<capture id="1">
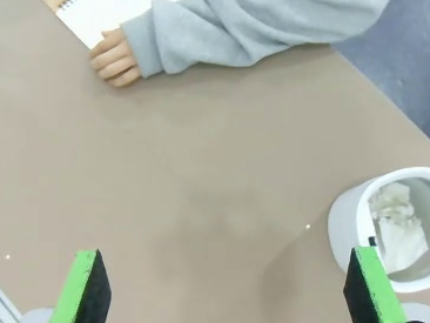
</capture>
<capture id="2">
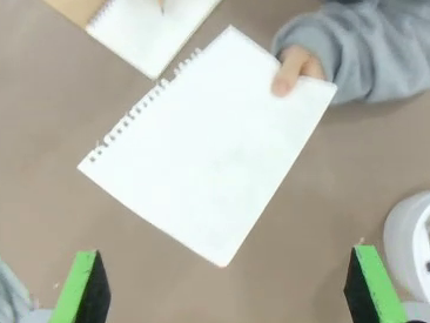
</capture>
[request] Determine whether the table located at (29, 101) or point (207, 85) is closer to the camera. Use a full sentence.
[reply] Between the table located at (29, 101) and point (207, 85), the one closer to the camera is point (207, 85).
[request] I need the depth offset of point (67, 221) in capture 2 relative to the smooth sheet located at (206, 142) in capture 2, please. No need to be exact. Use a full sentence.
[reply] The offset in depth of point (67, 221) in capture 2 relative to the smooth sheet located at (206, 142) in capture 2 is 0.22 meters.
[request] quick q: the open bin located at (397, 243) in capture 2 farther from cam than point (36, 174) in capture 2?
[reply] No.
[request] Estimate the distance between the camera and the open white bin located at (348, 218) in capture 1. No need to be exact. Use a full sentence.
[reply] The distance from the camera to the open white bin located at (348, 218) in capture 1 is 0.46 meters.
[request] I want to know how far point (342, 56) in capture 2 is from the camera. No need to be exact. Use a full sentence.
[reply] The z-distance from the camera to point (342, 56) in capture 2 is 0.46 meters.
